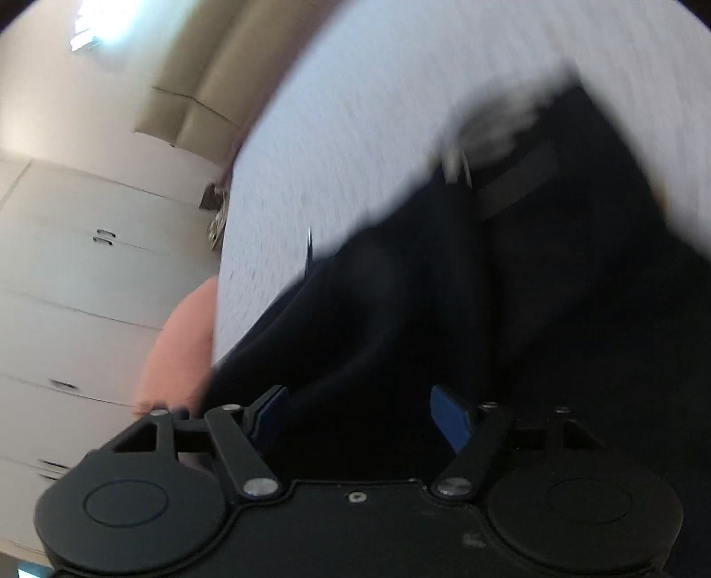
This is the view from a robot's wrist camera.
Tell me the distance from the viewpoint to point (205, 274). Give it in centimeters. Round it. Format: JSON
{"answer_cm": 179}
If you measured straight from point (527, 331) to point (463, 480) with a ruler, what would you get (centimeters)? Round it. Format: JSON
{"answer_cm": 19}
How much distance lies between point (259, 135) and point (398, 30), point to point (centimeters)? Round it. Format: JSON
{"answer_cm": 92}
